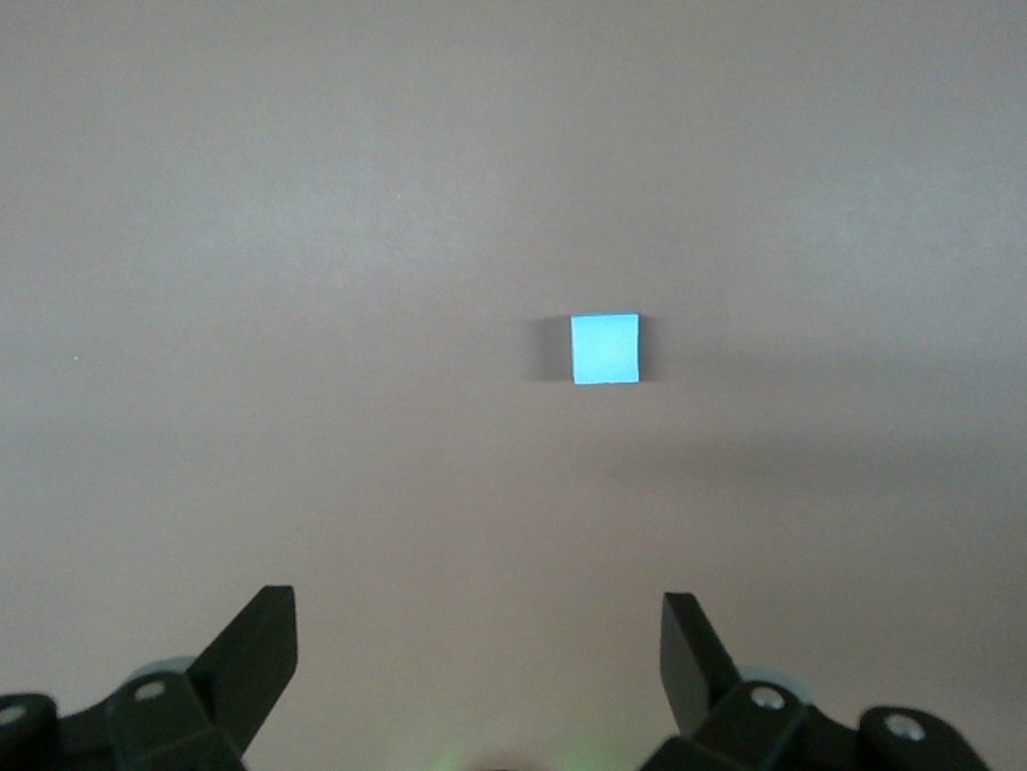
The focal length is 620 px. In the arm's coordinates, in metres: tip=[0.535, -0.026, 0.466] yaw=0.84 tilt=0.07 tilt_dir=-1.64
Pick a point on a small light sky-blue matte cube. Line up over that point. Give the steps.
Small light sky-blue matte cube: pixel (604, 341)
Spot straight below the gripper: (535, 391)
Gap right in the image ≈ 0.064 m
Gap up in the image ≈ 0.053 m
Image right, in the arm's axes = (cos(yaw), sin(yaw)) = (cos(0.84), sin(0.84)) = (0.667, 0.745)
Image up, in the arm's axes = (-sin(yaw), cos(yaw)) = (-0.745, 0.667)
Move = gap right × image right + gap up × image up = 0.064 × (0.667, 0.745) + 0.053 × (-0.745, 0.667) = (0.003, 0.083) m
Target = tip + move = (0.535, -0.026) + (0.003, 0.083) = (0.538, 0.057) m
Distance to move = √(0.003² + 0.083²) = 0.083 m
Lined up before the move (within 0.02 m)? 0.083 ≥ 0.02, so no
